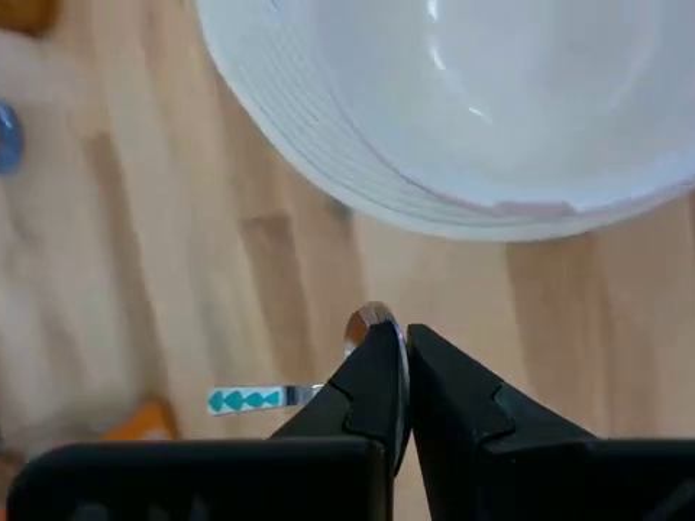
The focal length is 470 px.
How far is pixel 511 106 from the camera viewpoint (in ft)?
0.806

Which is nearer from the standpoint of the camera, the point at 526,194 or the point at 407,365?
the point at 407,365

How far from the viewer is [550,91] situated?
0.767ft

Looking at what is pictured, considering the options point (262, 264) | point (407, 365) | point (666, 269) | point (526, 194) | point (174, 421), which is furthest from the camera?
point (174, 421)

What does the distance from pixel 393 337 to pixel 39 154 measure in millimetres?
415

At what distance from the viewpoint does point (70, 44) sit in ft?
1.204

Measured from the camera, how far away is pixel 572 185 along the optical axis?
0.202 meters

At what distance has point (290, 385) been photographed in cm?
33.7

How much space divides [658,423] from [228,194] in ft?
0.993

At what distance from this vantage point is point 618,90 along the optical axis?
0.219 metres

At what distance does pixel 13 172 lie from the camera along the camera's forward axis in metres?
0.404

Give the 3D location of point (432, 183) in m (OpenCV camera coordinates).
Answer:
(0.033, -0.030, 0.182)

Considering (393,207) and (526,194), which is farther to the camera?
(393,207)

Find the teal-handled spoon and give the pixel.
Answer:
(361, 319)

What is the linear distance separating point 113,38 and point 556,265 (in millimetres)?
350

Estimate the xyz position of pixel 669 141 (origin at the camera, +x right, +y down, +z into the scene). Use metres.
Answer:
(0.142, -0.053, 0.203)

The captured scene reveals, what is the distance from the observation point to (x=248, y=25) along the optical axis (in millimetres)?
309

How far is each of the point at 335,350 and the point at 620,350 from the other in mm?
174
